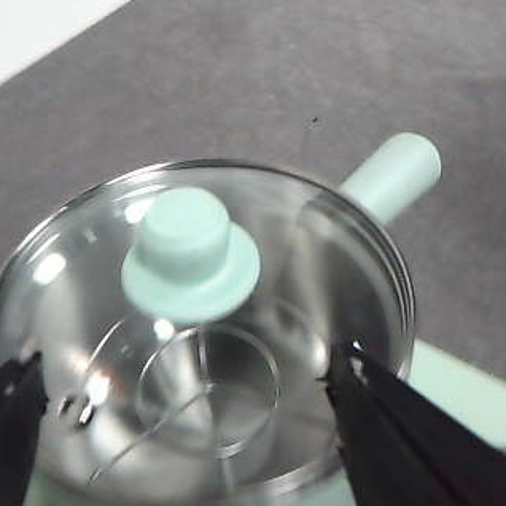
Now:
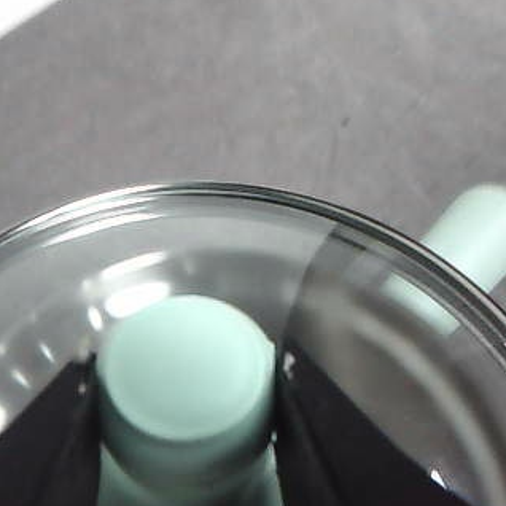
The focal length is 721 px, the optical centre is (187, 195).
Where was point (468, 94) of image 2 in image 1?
[419, 94]
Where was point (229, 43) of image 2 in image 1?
[220, 63]
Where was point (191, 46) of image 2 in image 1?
[187, 67]
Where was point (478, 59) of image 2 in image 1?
[428, 67]
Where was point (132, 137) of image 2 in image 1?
[139, 139]
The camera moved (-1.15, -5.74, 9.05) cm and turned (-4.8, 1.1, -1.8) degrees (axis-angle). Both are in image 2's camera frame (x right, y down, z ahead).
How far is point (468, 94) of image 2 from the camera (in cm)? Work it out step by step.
In image 1: (419, 94)
Lens distortion: small
Corrected for the turn = (419, 94) rotated by (4.8, -1.1, 1.8) degrees = (411, 40)
Disparity in x = 411 - 468 = -57 px
Pixels from centre = 411 - 187 = 224 px
Depth = (focal length × move right - pixels from centre × move ahead) / disparity = (721 × (-1.15) - 224 × 9.05) / (-57) = (-829.15 - 2027.2) / (-57) = -2856.35 / (-57) = 50.1 cm
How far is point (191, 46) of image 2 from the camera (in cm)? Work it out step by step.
In image 1: (187, 67)
Lens distortion: small
Corrected for the turn = (187, 67) rotated by (4.8, -1.1, 1.8) degrees = (178, 3)
Disparity in y = 3 - 46 = -43 px
Pixels from centre = 3 - 195 = -192 px
Depth = (focal length × move down - pixels from centre × move ahead) / disparity = (721 × (-5.74) - (-192) × 9.05) / (-43) = (-4138.54 - (-1737.6)) / (-43) = -2400.94 / (-43) = 55.8 cm
